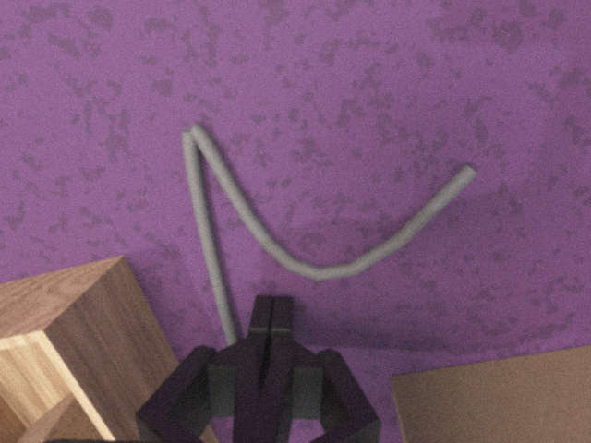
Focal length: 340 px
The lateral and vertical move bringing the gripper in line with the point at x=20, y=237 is 11 centimetres to the left and 4 centimetres up.
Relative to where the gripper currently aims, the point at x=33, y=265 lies 11 centimetres to the left and 2 centimetres up.
